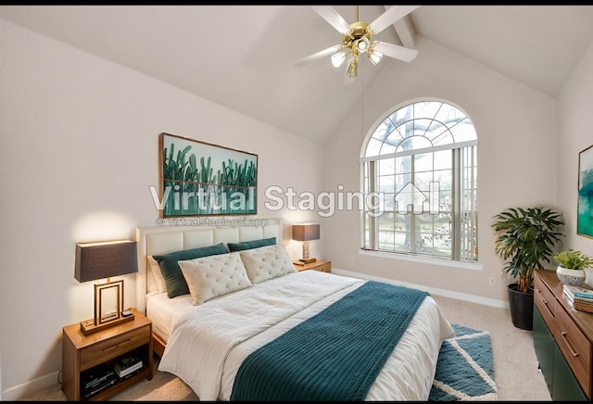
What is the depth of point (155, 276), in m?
2.488
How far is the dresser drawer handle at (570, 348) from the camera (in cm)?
151.6
